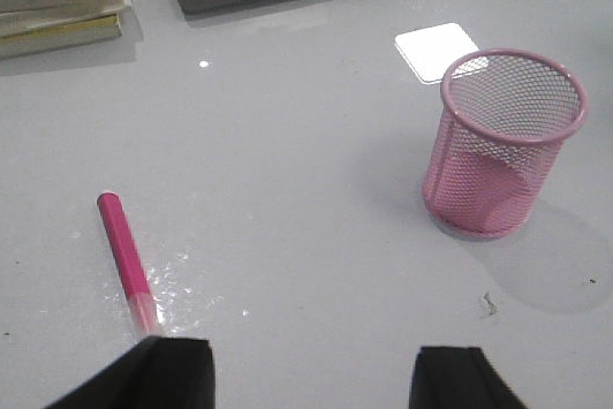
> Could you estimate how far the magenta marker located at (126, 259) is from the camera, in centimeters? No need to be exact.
38 cm.
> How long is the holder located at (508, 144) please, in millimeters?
124 mm.
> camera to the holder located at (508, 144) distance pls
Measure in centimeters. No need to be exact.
33 cm.
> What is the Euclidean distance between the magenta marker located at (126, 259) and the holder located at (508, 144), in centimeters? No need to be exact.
25 cm.
